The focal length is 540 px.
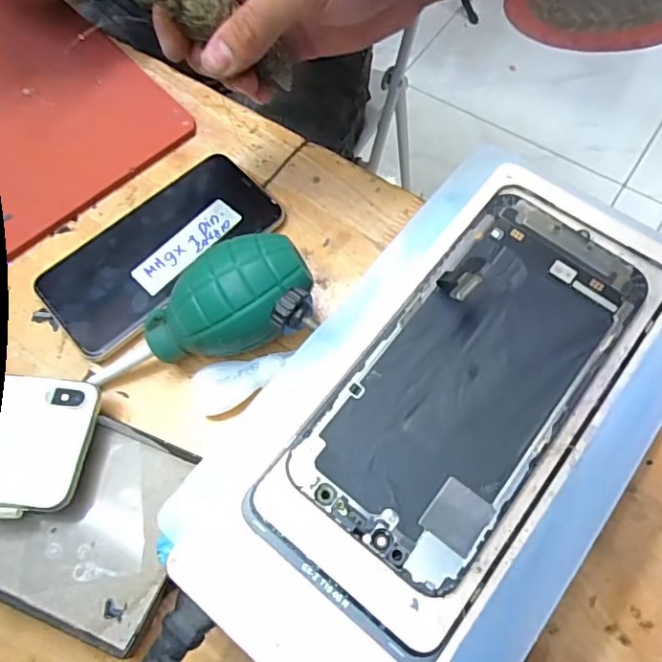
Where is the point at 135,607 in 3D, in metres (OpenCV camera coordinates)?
(-0.096, 0.136, 0.268)

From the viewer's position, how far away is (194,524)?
165mm

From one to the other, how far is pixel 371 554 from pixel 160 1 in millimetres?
266

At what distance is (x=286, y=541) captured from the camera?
0.162 m

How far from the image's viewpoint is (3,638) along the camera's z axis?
10.73 inches

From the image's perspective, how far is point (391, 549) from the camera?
0.522 feet

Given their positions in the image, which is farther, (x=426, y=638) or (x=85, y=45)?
(x=85, y=45)

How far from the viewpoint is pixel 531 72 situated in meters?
1.305

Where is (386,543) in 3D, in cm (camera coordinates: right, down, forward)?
(1.6, 6.2, 16.0)

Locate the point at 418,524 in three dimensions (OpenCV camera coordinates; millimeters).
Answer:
(26, 57, 162)

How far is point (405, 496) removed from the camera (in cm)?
16.5

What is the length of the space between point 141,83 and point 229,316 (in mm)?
239

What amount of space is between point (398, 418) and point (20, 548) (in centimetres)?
22.4

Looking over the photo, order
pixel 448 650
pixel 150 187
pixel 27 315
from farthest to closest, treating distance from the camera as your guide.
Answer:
pixel 150 187
pixel 27 315
pixel 448 650

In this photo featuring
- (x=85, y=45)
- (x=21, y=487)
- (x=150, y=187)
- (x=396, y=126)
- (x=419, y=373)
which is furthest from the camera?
(x=396, y=126)

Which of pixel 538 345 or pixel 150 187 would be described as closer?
pixel 538 345

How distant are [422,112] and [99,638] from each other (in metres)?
1.234

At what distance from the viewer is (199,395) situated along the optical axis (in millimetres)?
318

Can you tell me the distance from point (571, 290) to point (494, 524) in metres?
0.083

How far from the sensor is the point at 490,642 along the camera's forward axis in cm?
15.1

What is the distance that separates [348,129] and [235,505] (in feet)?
1.903

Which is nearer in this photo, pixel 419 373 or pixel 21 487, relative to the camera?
pixel 419 373

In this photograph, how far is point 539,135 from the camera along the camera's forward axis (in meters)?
1.252
